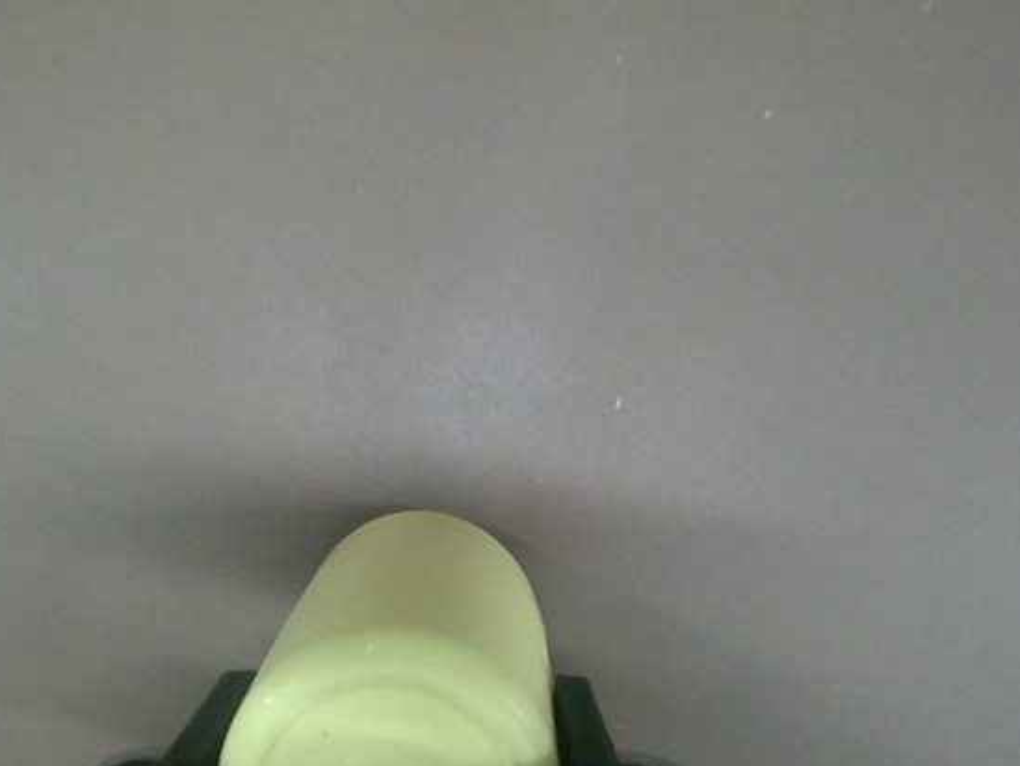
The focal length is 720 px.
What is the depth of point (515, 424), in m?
0.20
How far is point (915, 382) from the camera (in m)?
0.20
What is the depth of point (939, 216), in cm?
20.3
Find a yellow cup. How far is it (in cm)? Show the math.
Position in the image: (389, 761)
Opposite edges: (244, 701), (549, 701)
Apparent span = 549 − 244 = 305 px
True span ≈ 5.0 cm
Depth = focal length × true span ÷ apparent span = 720 × 5.0 ÷ 305 = 11.8 cm
